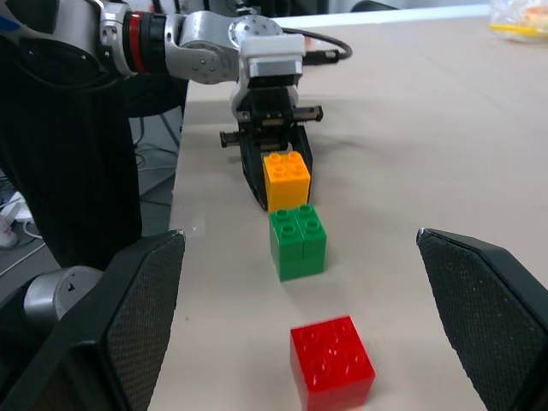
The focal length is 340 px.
Ranking pixel (468, 370) and pixel (68, 280) by depth, the farther comes out as pixel (68, 280).
By my estimate, pixel (342, 233) is 254 mm from the camera.
A string stretched from pixel (300, 56) to pixel (468, 370) would measure 223 mm.
Pixel (300, 56) has a depth from the camera of 245 mm.
From the viewpoint of this photo, pixel (102, 291) is 65 mm away.
The distance separating pixel (275, 29) and pixel (102, 291) is roughly 320 mm.
